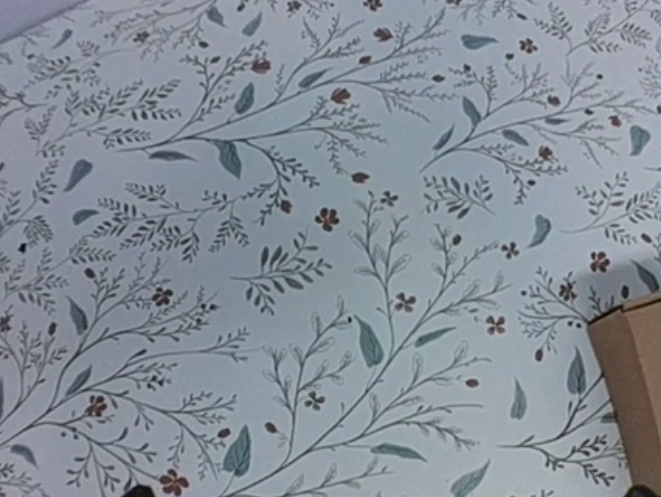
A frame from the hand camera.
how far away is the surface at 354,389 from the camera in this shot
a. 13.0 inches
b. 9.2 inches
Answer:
a
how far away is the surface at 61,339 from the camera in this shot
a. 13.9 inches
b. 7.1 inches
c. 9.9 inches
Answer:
a
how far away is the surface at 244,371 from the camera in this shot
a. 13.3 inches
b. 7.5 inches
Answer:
a
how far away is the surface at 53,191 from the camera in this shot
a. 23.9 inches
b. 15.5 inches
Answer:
b
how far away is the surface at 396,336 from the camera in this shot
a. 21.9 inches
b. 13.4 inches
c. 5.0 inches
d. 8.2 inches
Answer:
b
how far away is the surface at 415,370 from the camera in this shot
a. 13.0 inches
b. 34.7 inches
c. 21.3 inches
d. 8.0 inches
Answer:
a
